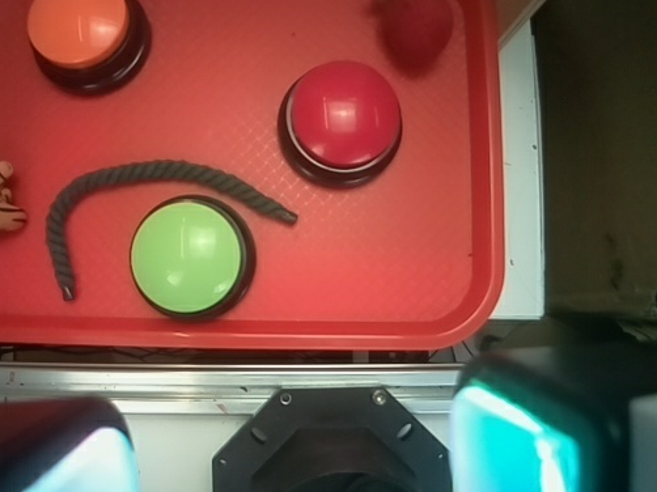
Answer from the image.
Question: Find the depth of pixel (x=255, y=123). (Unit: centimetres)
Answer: 31.5 centimetres.

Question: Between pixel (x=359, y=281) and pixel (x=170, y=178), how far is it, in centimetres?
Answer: 15.3 centimetres.

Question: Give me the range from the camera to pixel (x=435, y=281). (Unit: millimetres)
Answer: 312 millimetres.

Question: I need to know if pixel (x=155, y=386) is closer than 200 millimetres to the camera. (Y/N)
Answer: N.

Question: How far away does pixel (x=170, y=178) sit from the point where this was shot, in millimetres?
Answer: 303 millimetres.

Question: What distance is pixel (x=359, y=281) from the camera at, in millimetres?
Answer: 307 millimetres.

